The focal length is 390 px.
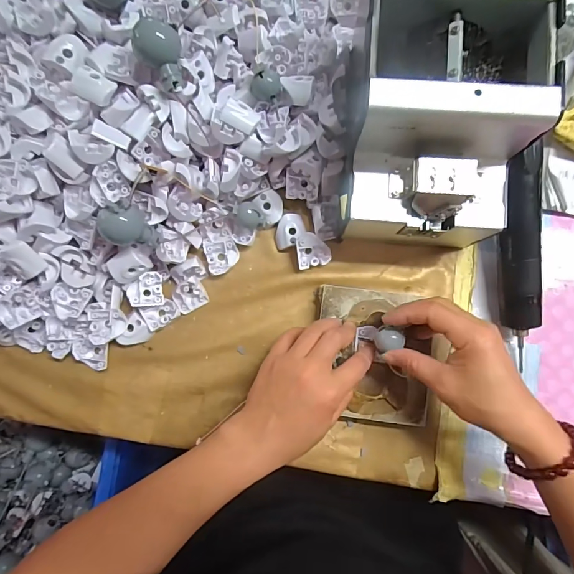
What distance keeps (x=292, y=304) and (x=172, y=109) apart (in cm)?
20.5

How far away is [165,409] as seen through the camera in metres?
0.376

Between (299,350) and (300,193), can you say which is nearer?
(299,350)

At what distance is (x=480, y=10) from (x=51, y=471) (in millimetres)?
764

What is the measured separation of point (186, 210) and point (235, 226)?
5.0cm

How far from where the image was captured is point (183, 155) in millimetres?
340

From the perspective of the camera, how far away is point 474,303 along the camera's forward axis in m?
0.380

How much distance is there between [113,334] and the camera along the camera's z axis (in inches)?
14.37

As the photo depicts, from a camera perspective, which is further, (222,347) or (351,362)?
(222,347)

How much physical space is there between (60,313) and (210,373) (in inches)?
5.79

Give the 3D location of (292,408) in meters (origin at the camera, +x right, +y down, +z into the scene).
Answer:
(0.004, 0.089, 0.284)

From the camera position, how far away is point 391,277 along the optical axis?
380 millimetres

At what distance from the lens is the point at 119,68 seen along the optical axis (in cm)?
33.1

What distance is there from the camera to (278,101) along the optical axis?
35.0cm

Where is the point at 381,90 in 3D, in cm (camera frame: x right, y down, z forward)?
(6.2, -12.8, 25.4)

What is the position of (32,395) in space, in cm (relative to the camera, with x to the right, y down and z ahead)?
(-25.1, 10.7, 38.3)

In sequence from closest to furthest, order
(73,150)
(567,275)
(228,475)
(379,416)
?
1. (228,475)
2. (73,150)
3. (379,416)
4. (567,275)

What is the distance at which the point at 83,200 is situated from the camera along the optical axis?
343 mm

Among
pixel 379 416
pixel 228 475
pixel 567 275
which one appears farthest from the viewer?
pixel 567 275

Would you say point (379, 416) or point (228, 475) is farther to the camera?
point (379, 416)

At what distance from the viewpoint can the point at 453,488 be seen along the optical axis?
13.86 inches

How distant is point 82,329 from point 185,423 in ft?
0.441

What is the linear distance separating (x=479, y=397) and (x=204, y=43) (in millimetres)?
375
